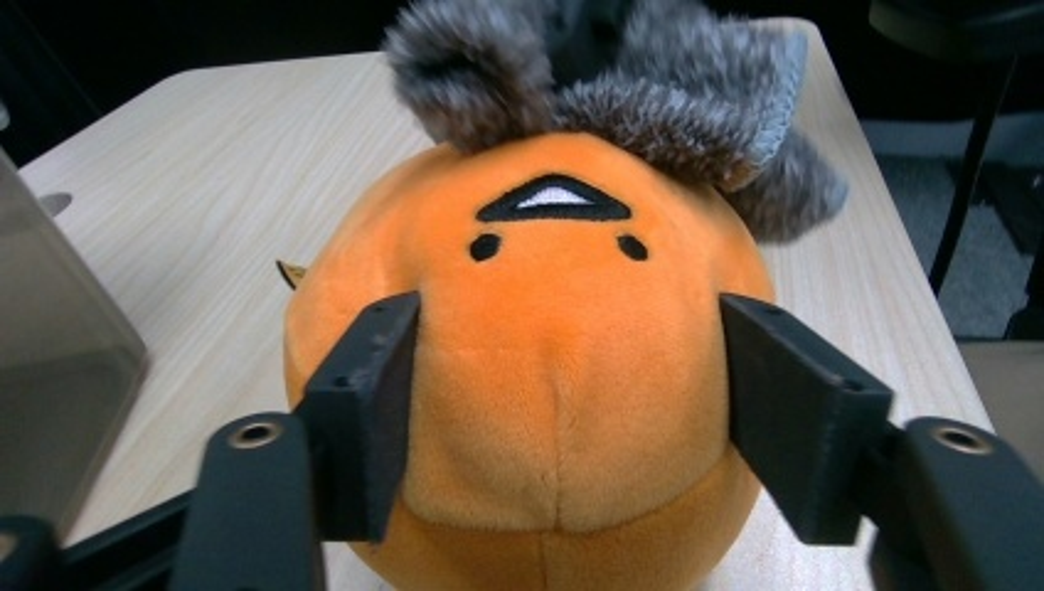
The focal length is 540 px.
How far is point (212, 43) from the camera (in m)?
1.17
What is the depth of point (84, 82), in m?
1.22
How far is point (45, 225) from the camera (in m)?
0.19
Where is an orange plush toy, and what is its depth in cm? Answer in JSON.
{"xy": [567, 227], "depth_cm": 9.0}
